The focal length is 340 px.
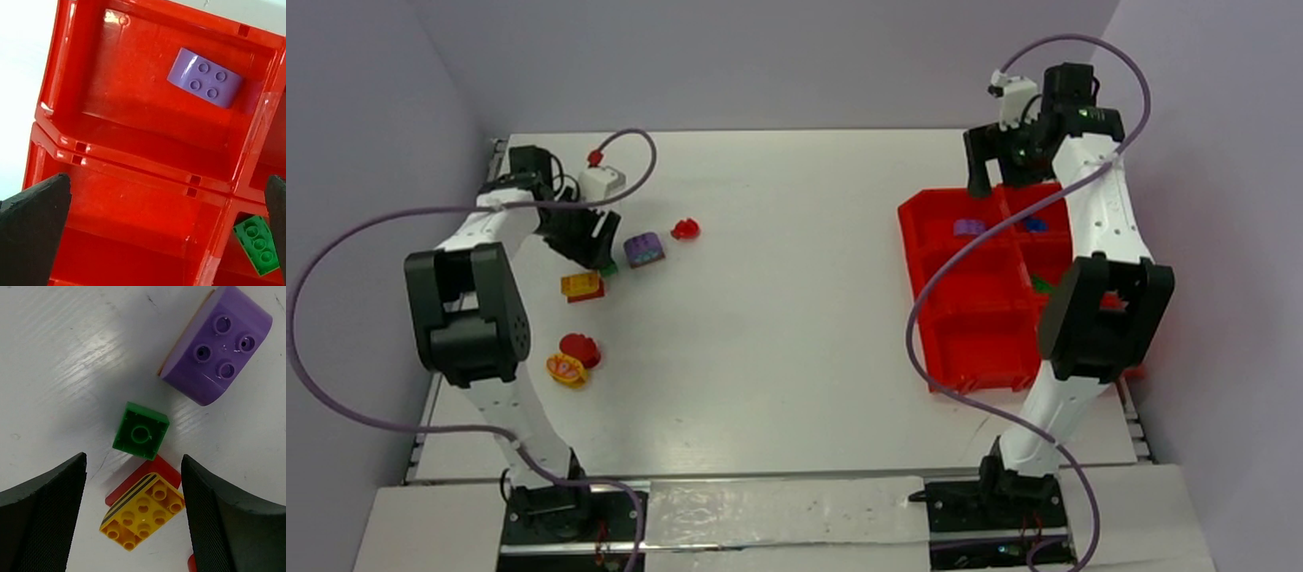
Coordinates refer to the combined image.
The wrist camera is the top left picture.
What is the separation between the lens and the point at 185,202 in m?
0.338

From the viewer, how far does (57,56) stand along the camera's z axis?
0.279 m

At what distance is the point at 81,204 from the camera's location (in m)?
0.352

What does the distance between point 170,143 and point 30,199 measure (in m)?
0.204

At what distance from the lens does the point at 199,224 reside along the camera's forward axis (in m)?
0.319

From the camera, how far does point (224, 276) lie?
0.336 metres

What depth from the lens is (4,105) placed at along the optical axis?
13.32 inches

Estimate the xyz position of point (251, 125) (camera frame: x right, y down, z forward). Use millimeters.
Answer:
(77, -12, 233)

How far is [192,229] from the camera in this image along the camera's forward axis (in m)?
0.344

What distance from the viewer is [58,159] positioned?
0.857ft

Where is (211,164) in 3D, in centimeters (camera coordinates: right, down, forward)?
(5.7, 1.8, 27.9)

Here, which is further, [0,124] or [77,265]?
[0,124]

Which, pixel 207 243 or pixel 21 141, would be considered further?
pixel 21 141

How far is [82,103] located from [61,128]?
0.193 feet

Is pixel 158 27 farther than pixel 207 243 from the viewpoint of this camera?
Yes

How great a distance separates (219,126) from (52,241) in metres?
0.216

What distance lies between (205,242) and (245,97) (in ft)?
0.418

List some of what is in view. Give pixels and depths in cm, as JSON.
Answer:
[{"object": "green brick", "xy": [259, 245], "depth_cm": 32.4}, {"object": "purple brick", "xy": [204, 78], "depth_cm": 28.7}]
